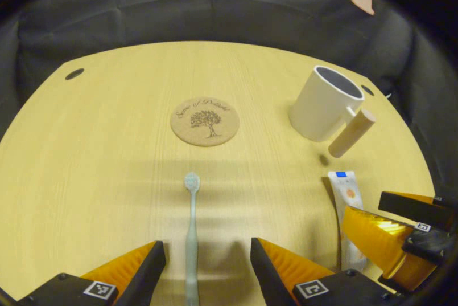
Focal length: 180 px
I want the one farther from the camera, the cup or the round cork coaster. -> the round cork coaster
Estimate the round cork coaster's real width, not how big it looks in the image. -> 8.9 cm
